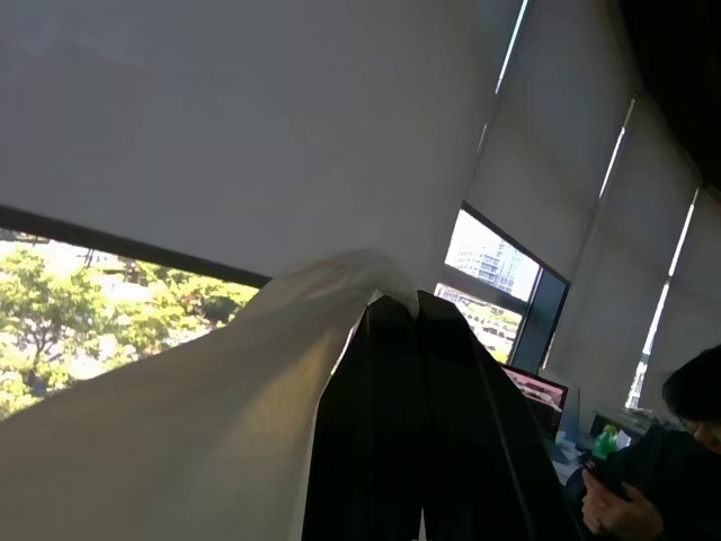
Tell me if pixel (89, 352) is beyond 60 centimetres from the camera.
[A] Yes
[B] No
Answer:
A
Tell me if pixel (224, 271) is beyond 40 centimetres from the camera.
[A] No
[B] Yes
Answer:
B
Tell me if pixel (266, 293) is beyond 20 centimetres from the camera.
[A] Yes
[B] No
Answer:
B
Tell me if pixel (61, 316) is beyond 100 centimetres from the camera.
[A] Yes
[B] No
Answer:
B
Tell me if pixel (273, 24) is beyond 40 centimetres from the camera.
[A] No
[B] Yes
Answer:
B
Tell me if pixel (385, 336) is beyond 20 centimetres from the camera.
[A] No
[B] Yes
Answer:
A
